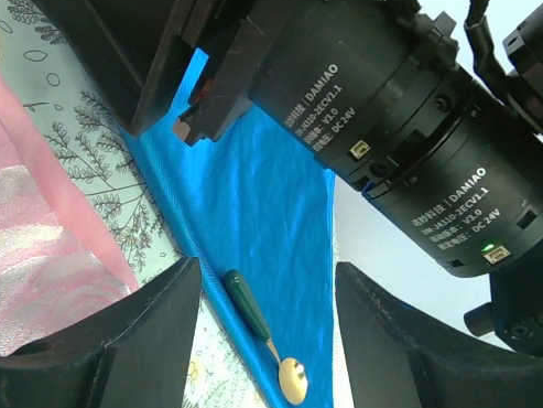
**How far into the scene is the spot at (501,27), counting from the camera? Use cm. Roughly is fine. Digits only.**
50

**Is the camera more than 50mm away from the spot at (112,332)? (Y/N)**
Y

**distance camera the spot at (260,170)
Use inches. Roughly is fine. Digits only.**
15

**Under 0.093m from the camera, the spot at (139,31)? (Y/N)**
N

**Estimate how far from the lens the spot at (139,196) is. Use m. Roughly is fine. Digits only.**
0.23

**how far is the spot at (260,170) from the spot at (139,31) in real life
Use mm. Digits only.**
225

